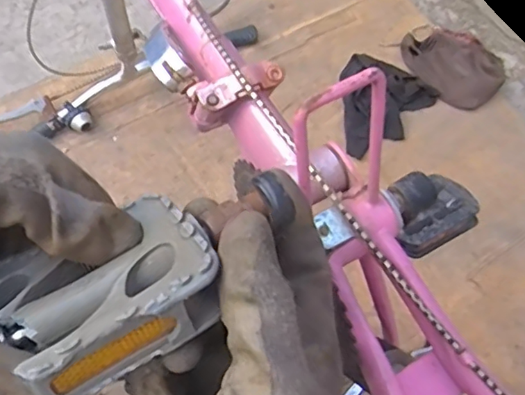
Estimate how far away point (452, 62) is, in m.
1.046
